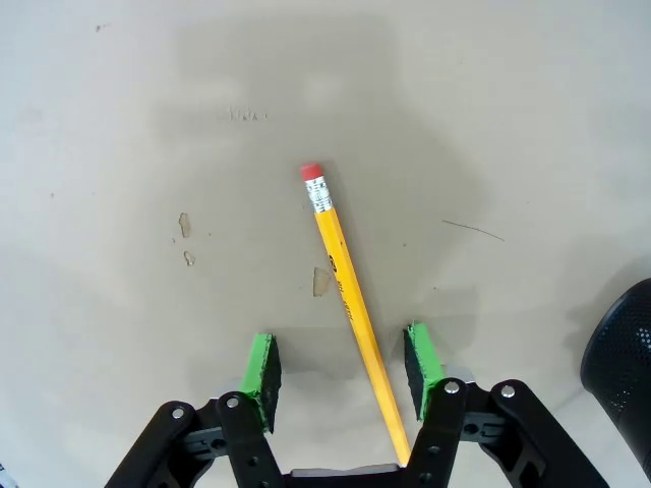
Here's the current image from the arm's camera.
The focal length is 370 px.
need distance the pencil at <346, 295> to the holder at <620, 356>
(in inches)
Around 5.4 inches.
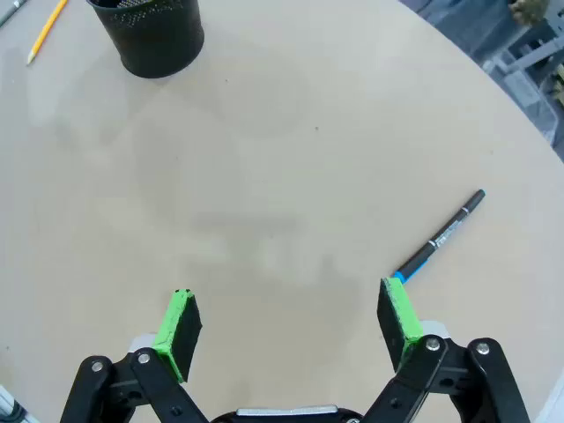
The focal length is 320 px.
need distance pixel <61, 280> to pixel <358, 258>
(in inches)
Around 10.4 inches.
